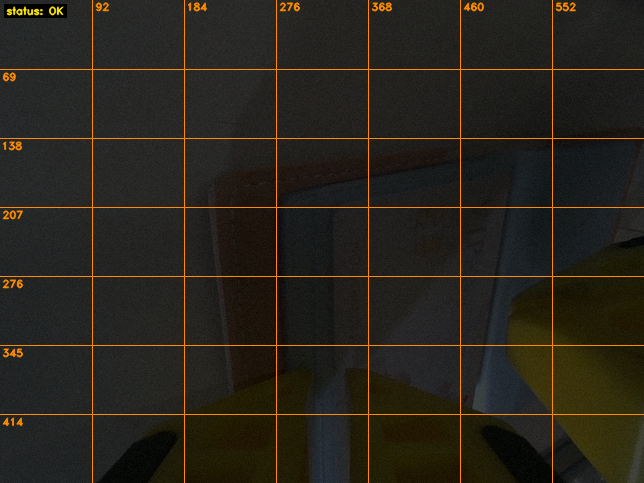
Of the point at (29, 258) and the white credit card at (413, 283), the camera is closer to the point at (29, 258).
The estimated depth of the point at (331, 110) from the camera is 3 inches.
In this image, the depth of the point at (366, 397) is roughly 3 inches.
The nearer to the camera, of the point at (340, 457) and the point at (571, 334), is the point at (571, 334).
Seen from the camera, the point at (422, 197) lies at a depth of 4 inches.
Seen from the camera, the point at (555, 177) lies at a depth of 5 inches.
